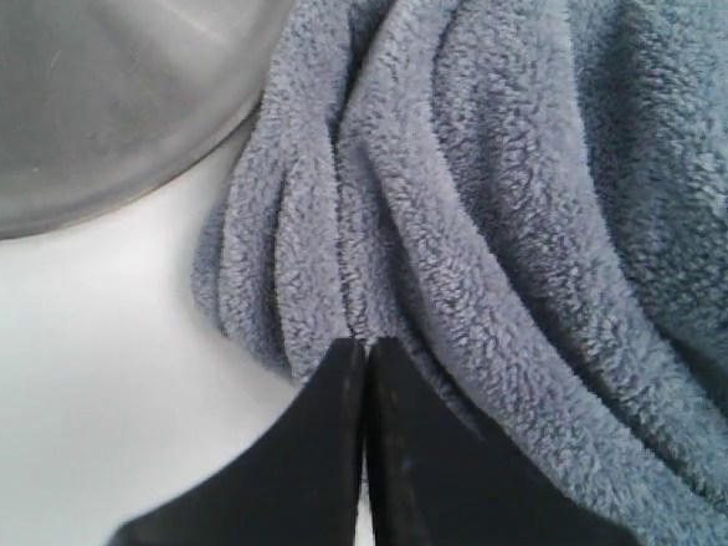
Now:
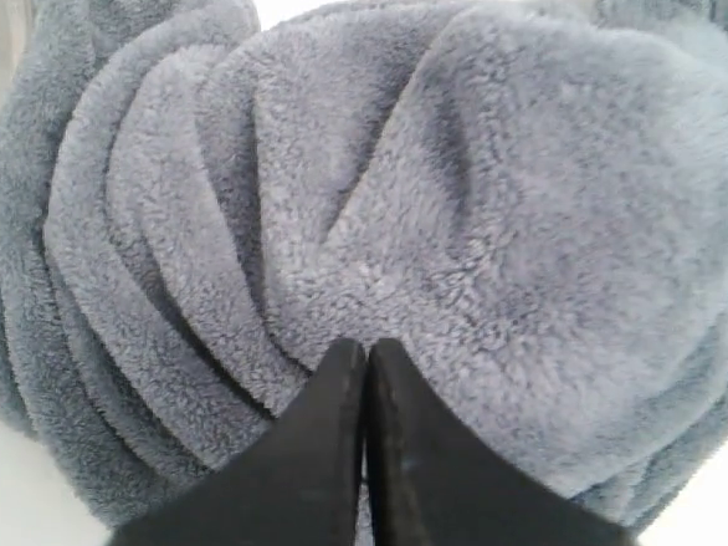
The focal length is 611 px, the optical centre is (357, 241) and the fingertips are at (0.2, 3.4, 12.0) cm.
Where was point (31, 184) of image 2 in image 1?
[334, 65]
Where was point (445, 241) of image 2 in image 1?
out of view
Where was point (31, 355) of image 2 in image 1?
[308, 252]
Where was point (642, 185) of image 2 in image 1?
out of view
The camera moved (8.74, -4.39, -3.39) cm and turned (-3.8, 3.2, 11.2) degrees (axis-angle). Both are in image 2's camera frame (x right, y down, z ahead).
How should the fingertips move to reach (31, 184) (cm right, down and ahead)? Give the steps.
In image 1: (334, 65)
Lens distortion: small
Without the rotation = (334, 65) rotated by (3.8, -3.2, -11.2) degrees = (260, 31)
Disparity in x = 260 - 31 = 229 px
Pixels from centre = 260 - 357 = -97 px
Depth = (focal length * move right - pixels from centre * move ahead) / disparity = (611 * 8.74 - (-97) * (-3.39)) / 229 = (5340.14 - 328.83) / 229 = 5011.31 / 229 = 21.9 cm
Right of the camera ~ -11.5 cm
Down from the camera ~ -2.0 cm
Offset = (right, down, depth) - fingertips = (-11.5, -2.0, 21.9) - (0.2, 3.4, 12.0) = (-11.7, -5.4, 9.9) cm
Would the fingertips close on that exact spot? no
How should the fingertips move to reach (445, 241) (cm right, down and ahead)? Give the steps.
In image 1: out of view, so can't triangulate
Estimated depth ~ 16.0 cm
Right of the camera = (x - centre x) * depth / focal length = (445 - 357) * 16.0 / 611 = 2.3 cm
Down from the camera = (y - centre y) * depth / focal length = (241 - 241) * 16.0 / 611 = 0.0 cm
Offset = (right, down, depth) - fingertips = (2.3, 0.0, 16.0) - (0.2, 3.4, 12.0) = (2.1, -3.4, 4.0) cm
Would the fingertips close on that exact spot? no
